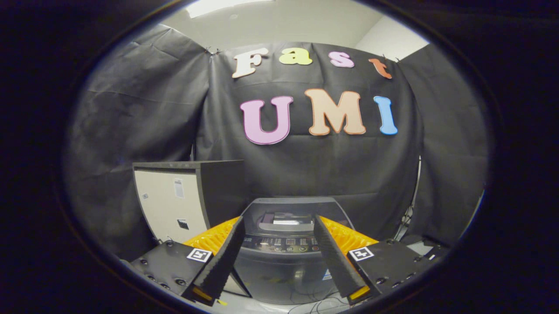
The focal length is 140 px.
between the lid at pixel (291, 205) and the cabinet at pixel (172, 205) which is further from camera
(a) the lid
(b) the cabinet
(a) the lid
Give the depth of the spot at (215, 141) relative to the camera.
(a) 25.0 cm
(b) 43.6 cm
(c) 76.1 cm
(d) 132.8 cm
(c) 76.1 cm
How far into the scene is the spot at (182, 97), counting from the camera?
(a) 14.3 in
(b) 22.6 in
(b) 22.6 in
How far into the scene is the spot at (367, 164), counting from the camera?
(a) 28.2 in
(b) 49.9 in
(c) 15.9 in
(a) 28.2 in
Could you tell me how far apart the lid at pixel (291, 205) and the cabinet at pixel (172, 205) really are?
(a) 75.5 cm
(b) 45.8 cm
(b) 45.8 cm
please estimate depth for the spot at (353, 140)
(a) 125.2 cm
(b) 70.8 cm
(b) 70.8 cm
